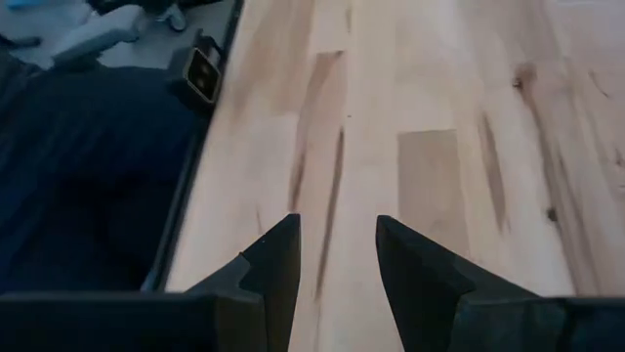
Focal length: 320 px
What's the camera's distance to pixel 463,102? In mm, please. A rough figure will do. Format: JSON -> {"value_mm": 252}
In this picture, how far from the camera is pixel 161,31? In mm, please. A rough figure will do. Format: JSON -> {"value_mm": 1786}
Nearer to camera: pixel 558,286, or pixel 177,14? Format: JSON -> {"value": "pixel 558,286"}
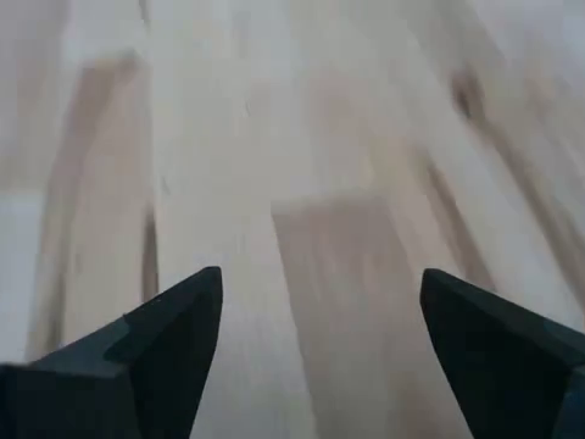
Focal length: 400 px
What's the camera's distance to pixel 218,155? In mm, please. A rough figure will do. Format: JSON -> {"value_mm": 166}
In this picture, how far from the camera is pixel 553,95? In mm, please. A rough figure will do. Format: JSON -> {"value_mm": 179}
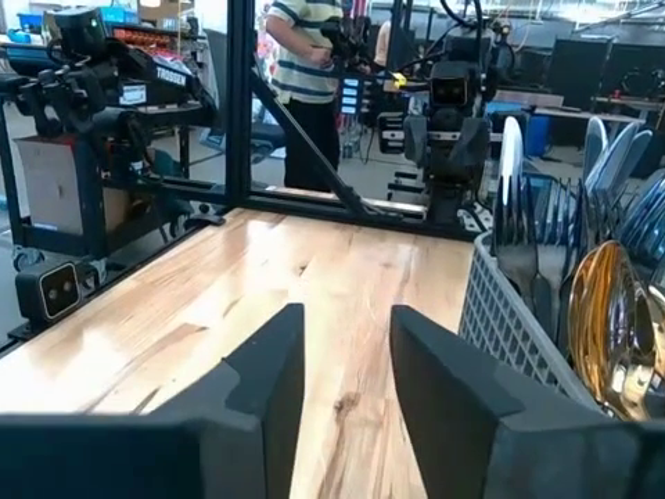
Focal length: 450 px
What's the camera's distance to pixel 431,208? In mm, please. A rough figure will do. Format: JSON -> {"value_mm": 737}
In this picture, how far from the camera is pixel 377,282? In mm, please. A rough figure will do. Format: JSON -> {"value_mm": 569}
